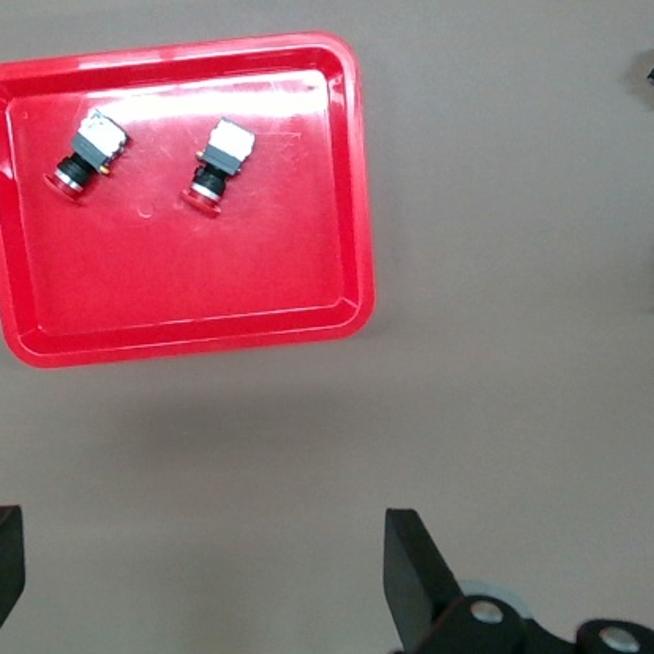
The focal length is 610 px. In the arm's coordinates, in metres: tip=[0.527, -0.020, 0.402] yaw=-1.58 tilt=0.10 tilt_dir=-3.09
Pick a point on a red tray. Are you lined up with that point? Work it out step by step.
Red tray: at (119, 274)
Going straight down, the gripper lands at: (231, 274)
Error right in the image ~ -0.102 m
Error up in the image ~ 0.002 m
Image right, in the arm's axes = (cos(yaw), sin(yaw)) = (cos(-1.58), sin(-1.58)) = (-0.009, -1.000)
Image up, in the arm's axes = (-sin(yaw), cos(yaw)) = (1.000, -0.009)
Move = error right * image right + error up * image up = -0.102 * (-0.009, -1.000) + 0.002 * (1.000, -0.009) = (0.003, 0.102) m
Target = tip + move = (0.527, -0.020) + (0.003, 0.102) = (0.530, 0.082) m
Length of the move = sqrt(0.003**2 + 0.102**2) = 0.102 m
Lined up (within 0.02 m)? 0.102 >= 0.02, so no
